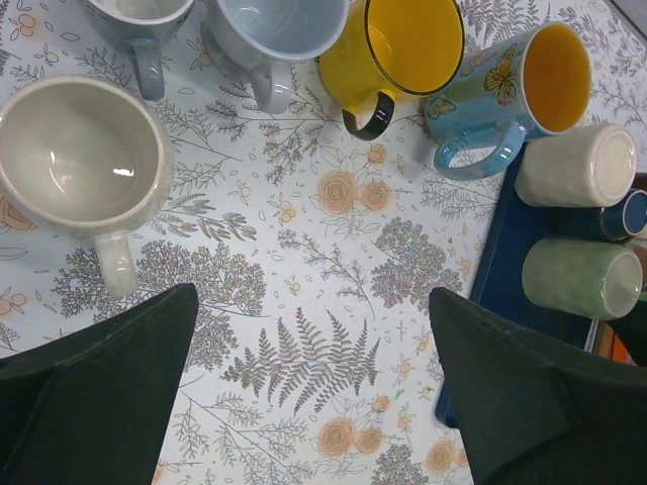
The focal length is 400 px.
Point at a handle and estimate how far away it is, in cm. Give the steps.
Location: (113, 252)
Edges: (110, 234), (123, 295)
Size in pixels = √((123 − 110)² + (295 − 234)²) = 62 px
True size ≈ 3.5 cm
Distance = focal length × true size / size in pixels = 400 × 3.5 / 62 = 22.6 cm
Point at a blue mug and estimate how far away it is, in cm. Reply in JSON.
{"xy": [522, 90], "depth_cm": 28.8}
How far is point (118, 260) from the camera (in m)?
0.22
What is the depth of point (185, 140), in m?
0.30
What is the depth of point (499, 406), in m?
0.09
